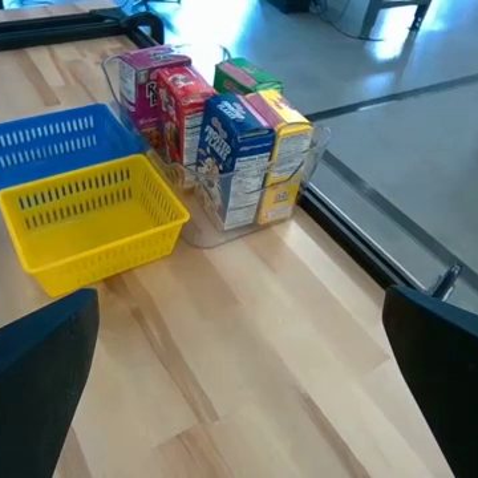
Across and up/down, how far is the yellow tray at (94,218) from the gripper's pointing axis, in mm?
Left: 136 mm, down: 88 mm

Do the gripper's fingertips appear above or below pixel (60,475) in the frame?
Above

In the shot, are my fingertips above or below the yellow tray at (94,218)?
Below

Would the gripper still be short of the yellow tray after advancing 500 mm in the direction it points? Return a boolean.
False

